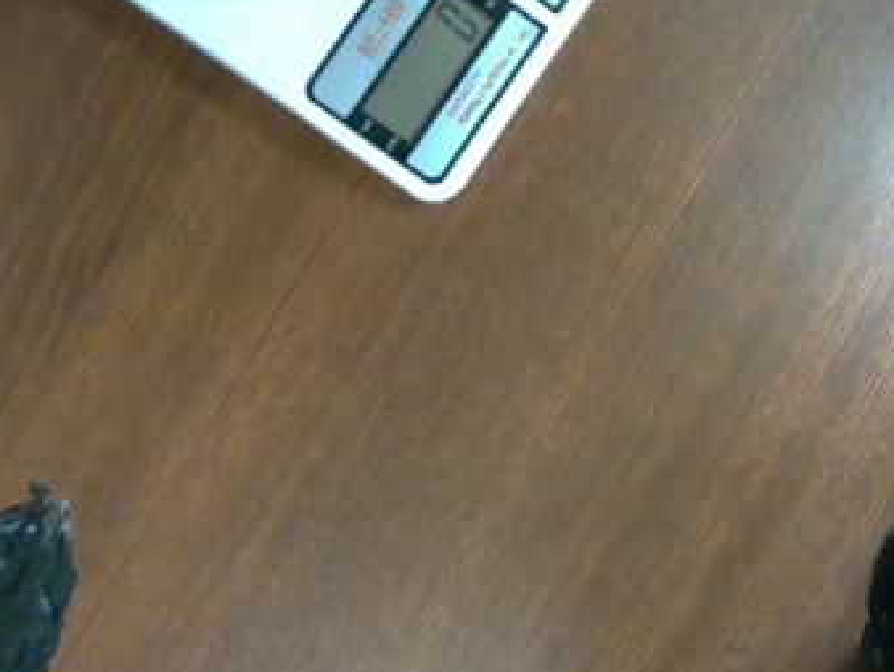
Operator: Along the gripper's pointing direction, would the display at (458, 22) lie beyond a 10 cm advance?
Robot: yes
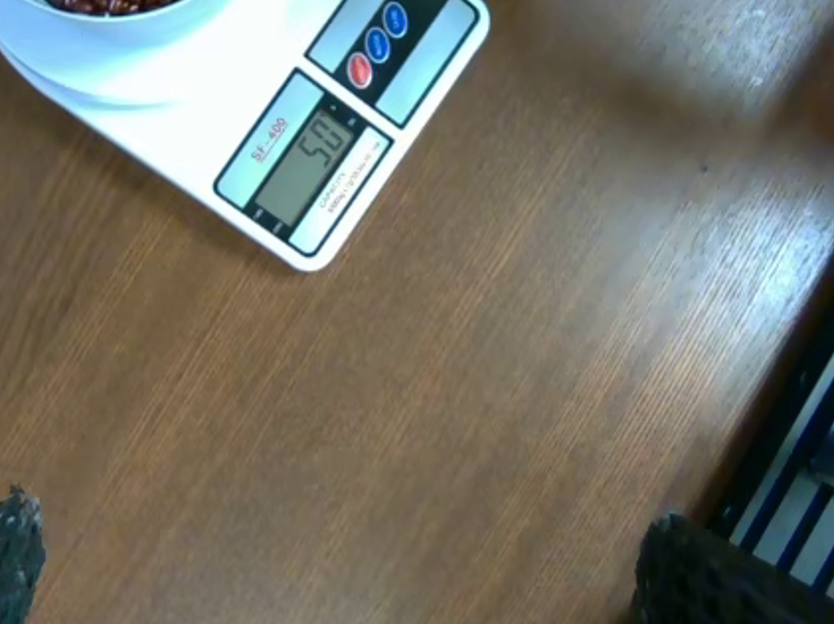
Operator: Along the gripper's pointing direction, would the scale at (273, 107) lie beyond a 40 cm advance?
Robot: no
